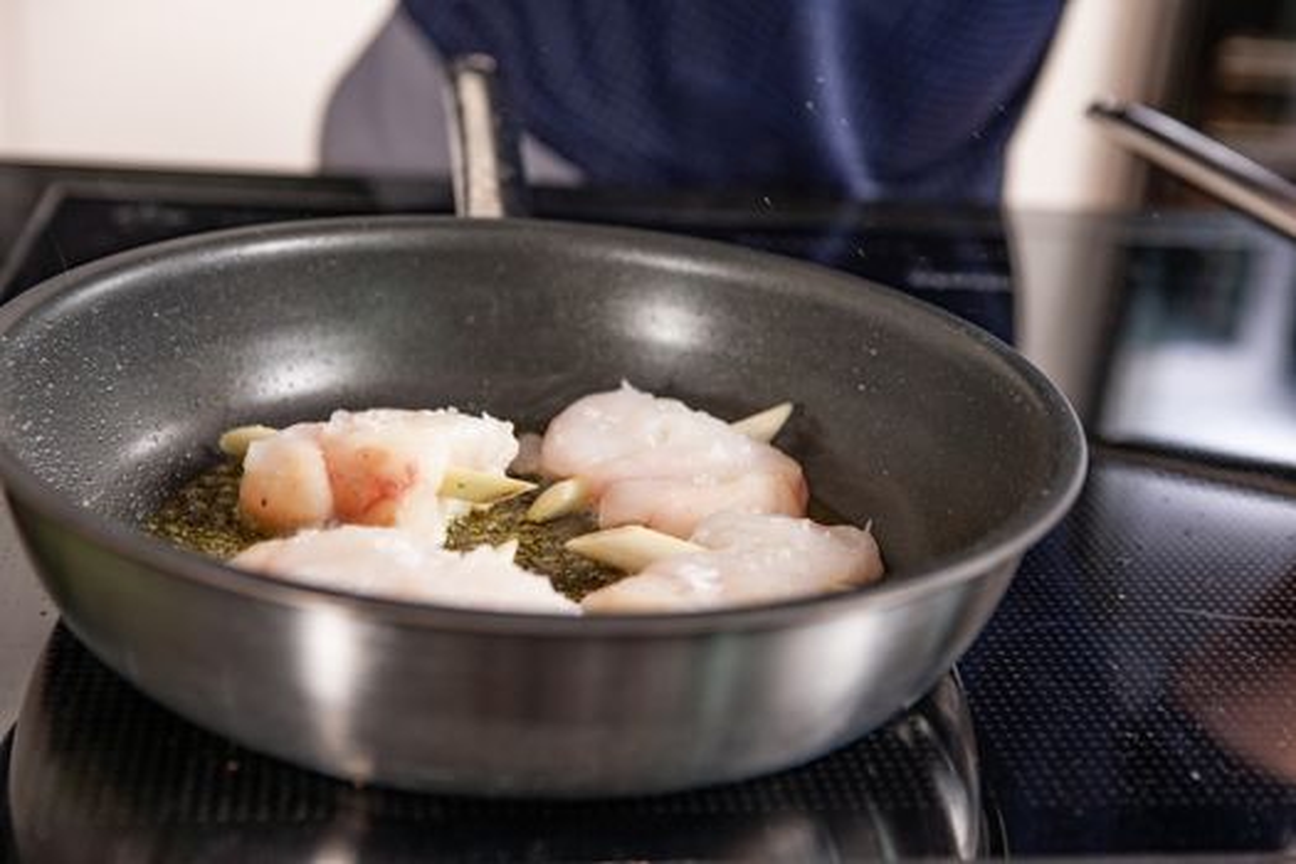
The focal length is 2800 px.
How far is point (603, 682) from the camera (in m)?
0.626
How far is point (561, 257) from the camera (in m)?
0.867
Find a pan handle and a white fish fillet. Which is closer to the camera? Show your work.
Pan handle: pixel (482, 141), depth ≈ 94.7 cm
White fish fillet: pixel (406, 569), depth ≈ 68.2 cm
Compare the depths: 68.2 < 94.7
Closer to the camera: white fish fillet
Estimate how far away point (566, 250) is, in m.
0.866
